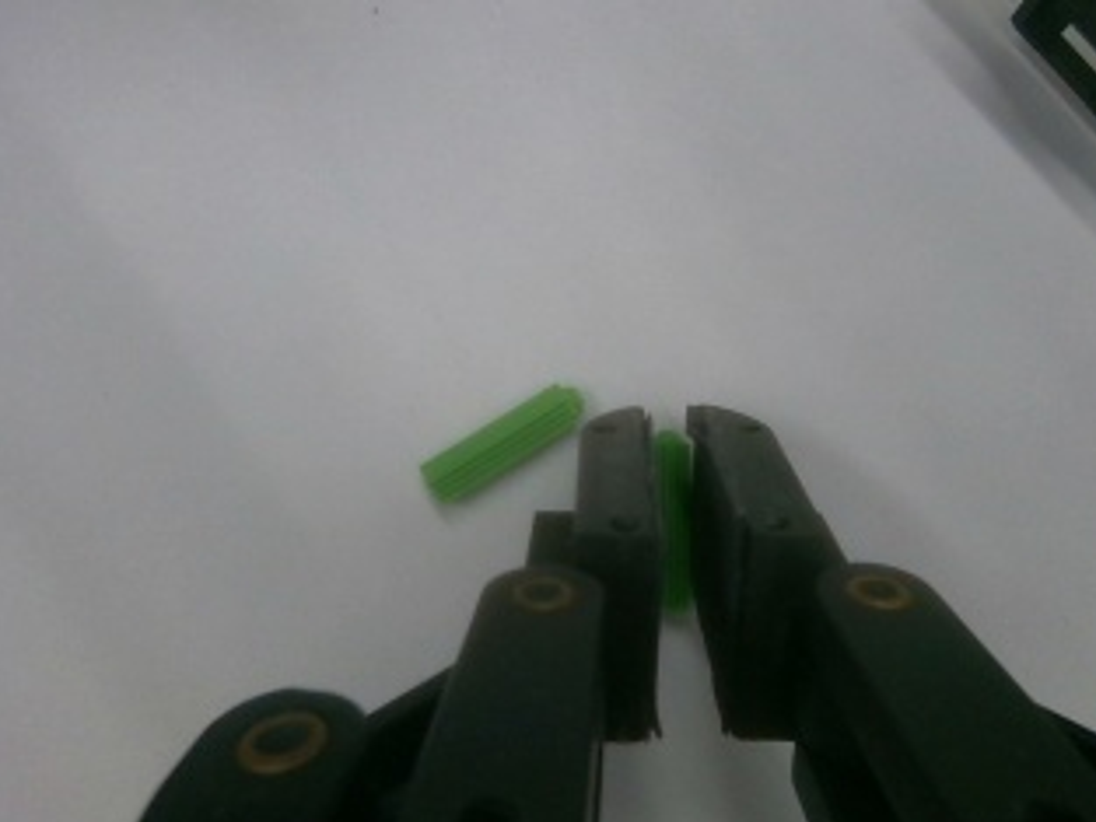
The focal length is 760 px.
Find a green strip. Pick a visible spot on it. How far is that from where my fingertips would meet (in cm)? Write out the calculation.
Where the fingertips would meet: at (662, 479), depth ≈ 11.2 cm
Green strip: at (474, 463), depth ≈ 11.0 cm
Forward = object depth - fingertip depth = 11.0 - 11.2 = -0.2 cm
Right of the fingertips ≈ -2.7 cm
Down from the fingertips ≈ -0.2 cm
Straight-line distance = √(forward² + right² + down²) = √((-0.2)² + (-2.7)² + (-0.2)²) = 2.7 cm
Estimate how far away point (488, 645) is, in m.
0.062
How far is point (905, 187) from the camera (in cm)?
12.0
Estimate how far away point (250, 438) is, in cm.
11.5
